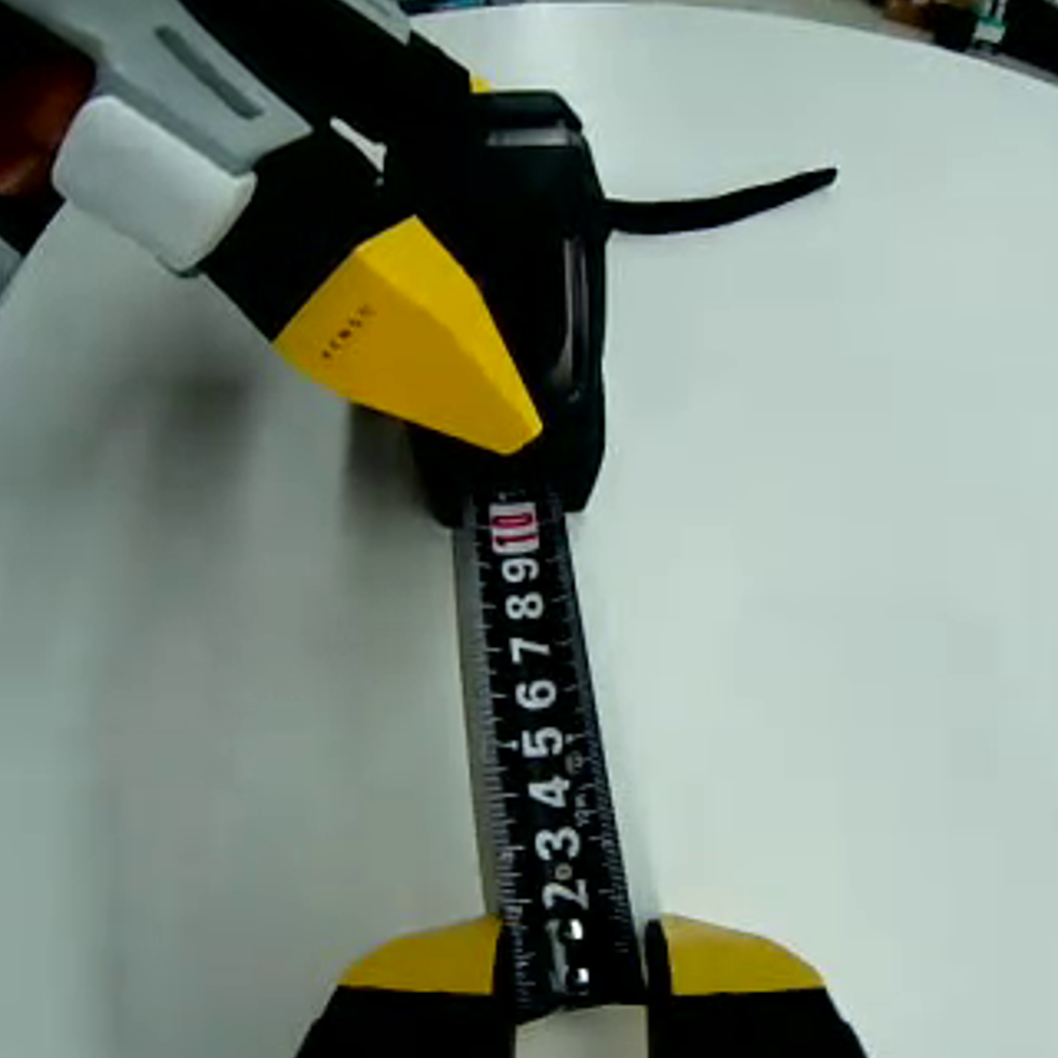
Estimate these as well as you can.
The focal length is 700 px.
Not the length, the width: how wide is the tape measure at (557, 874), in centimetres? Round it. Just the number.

2

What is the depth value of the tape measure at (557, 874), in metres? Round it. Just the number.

0.11

